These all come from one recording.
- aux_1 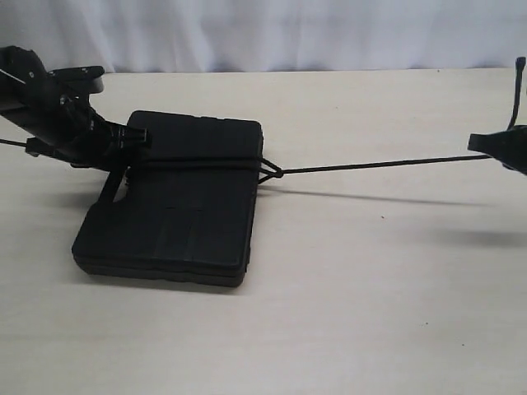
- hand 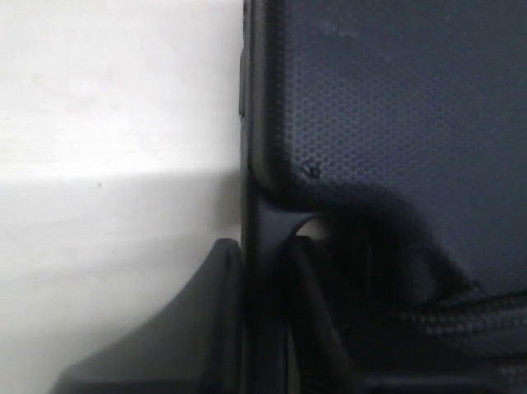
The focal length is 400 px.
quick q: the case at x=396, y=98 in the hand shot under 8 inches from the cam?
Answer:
yes
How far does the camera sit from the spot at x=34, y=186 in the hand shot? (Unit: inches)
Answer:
5.9
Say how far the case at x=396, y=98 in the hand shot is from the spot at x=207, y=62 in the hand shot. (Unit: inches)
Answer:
3.4
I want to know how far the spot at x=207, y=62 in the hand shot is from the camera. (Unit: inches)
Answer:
6.4
